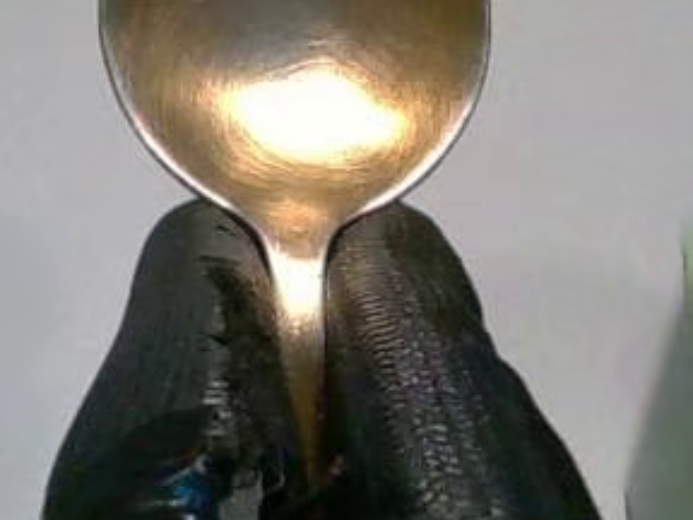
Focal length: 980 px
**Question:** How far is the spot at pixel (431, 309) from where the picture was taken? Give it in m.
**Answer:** 0.08 meters

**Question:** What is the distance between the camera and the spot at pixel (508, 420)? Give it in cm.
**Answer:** 7 centimeters

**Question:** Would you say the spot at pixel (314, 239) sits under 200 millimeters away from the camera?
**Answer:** yep

